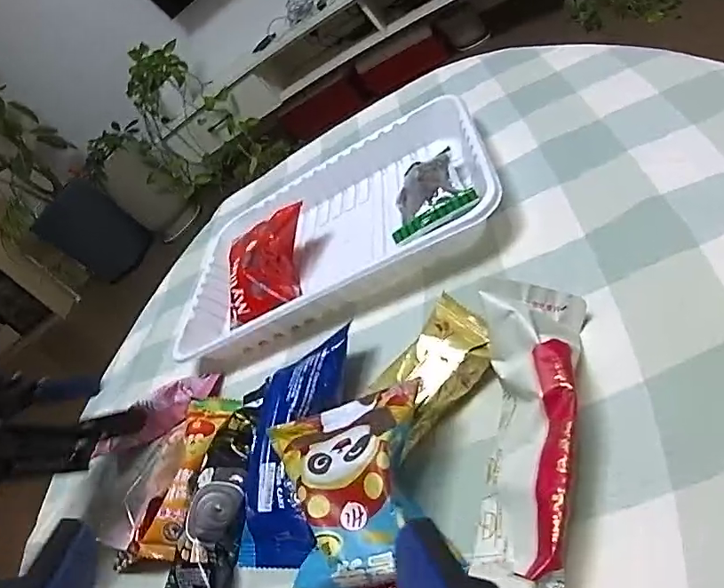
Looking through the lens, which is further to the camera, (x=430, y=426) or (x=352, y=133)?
(x=352, y=133)

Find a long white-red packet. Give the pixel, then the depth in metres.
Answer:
(544, 428), 0.193 metres

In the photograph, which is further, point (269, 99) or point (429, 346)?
point (269, 99)

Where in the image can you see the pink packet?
(175, 401)

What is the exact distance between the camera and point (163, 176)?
229.0 centimetres

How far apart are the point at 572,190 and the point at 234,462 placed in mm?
262

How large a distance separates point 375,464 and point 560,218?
0.189m

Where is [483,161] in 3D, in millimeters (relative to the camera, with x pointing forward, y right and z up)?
(343, 81, 87)

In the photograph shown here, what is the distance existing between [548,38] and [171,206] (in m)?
1.736

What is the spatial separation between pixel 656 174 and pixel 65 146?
8.566 feet

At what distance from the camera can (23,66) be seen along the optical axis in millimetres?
2132

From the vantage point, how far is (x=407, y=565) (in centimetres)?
10.3

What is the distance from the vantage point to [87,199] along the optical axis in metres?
2.281

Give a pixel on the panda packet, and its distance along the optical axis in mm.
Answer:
[344,490], 210 mm

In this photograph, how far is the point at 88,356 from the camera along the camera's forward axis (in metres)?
2.212

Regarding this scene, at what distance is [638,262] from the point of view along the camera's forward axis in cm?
25.1

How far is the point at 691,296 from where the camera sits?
8.64 inches

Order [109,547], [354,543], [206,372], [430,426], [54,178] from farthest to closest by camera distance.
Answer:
[54,178] → [206,372] → [109,547] → [430,426] → [354,543]

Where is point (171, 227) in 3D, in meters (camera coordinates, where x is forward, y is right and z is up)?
(2.411, -0.870, 0.324)

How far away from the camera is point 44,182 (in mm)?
2411
